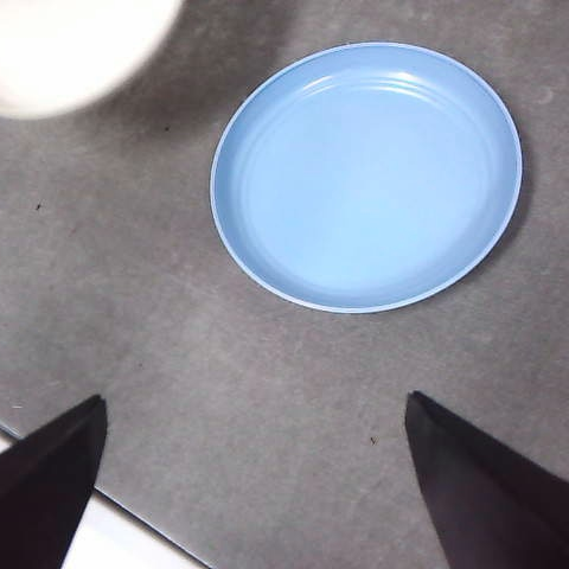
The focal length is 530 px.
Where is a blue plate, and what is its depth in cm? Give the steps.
Position in the image: (365, 172)
Endpoints: (211, 178), (522, 178)
Span in the image = 522 − 211 = 311 px
Actual span ≈ 20.0 cm
Distance = focal length × actual span / span in the image = 530 × 20.0 / 311 = 34.1 cm
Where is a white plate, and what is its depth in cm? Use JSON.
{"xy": [45, 48], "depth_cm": 44.2}
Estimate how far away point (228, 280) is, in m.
0.374
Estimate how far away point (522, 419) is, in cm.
30.1
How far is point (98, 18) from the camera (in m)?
0.445
